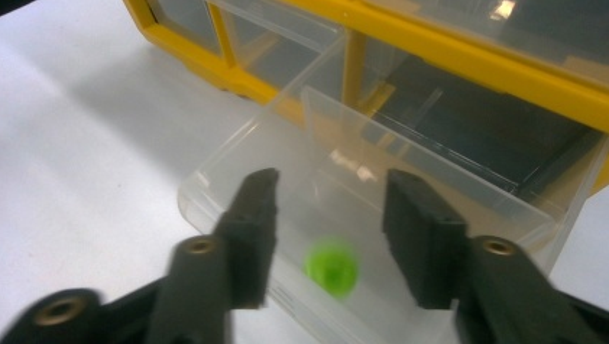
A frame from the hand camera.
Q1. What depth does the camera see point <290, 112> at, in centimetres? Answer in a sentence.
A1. The distance between the lens and point <290, 112> is 15.7 cm.

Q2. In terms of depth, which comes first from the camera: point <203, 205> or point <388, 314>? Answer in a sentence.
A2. In the comparison between point <203, 205> and point <388, 314>, the closer to the camera is point <203, 205>.

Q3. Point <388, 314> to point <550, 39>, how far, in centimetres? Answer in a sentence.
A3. Point <388, 314> and point <550, 39> sit about 15.3 cm from each other.

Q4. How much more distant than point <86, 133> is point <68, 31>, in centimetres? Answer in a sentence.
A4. The extra depth of point <68, 31> over point <86, 133> is 8.8 cm.

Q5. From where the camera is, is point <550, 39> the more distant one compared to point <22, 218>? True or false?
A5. false

